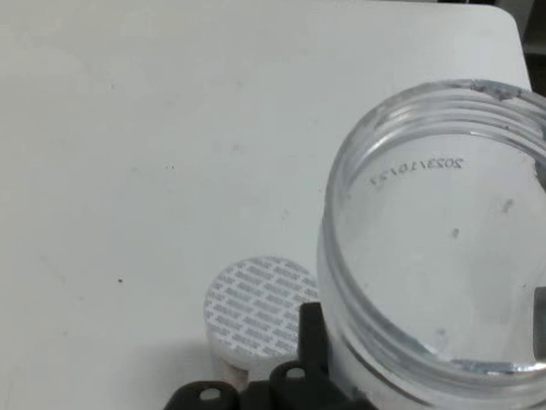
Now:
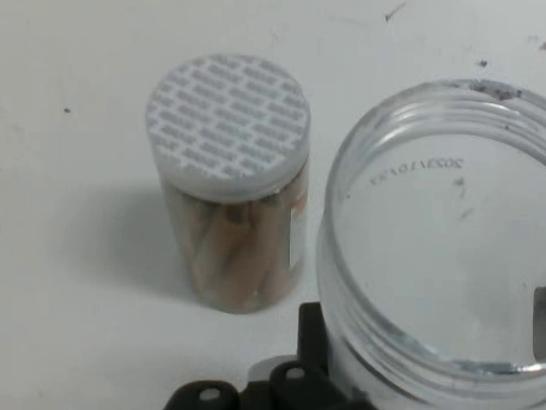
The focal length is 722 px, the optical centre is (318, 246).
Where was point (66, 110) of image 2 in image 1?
[119, 280]
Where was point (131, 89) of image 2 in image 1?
[174, 262]
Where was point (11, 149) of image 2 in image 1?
[79, 317]
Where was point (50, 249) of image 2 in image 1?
[115, 402]
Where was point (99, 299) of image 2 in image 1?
out of view
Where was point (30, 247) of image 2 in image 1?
[99, 401]
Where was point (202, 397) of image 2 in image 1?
on the gripper
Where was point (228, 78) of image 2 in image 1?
[267, 278]
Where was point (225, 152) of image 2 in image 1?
[268, 337]
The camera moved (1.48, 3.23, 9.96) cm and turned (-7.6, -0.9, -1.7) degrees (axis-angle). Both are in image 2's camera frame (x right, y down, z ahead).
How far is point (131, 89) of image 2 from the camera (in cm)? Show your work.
Same point in image 1: (174, 262)
Lens distortion: small
Without the rotation = (174, 262) rotated by (7.6, 0.9, 1.7) degrees = (186, 162)
Disparity in y = 162 − 89 = 73 px
Pixels from centre = 162 − 246 = -84 px
Depth = (focal length × move down − pixels from centre × move ahead) ÷ disparity = (722 × 3.23 − (-84) × 9.96) ÷ 73 = (2332.06 − (-836.64)) ÷ 73 = 3168.7 ÷ 73 = 43.4 cm
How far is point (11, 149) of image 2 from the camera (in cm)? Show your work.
Same point in image 1: (79, 317)
Lens distortion: small
Without the rotation = (79, 317) rotated by (7.6, 0.9, 1.7) degrees = (92, 214)
Disparity in x = 92 − 11 = 81 px
Pixels from centre = 92 − 318 = -226 px
Depth = (focal length × move right − pixels from centre × move ahead) ÷ disparity = (722 × 1.48 − (-226) × 9.96) ÷ 81 = (1068.56 − (-2250.96)) ÷ 81 = 3319.52 ÷ 81 = 41.0 cm
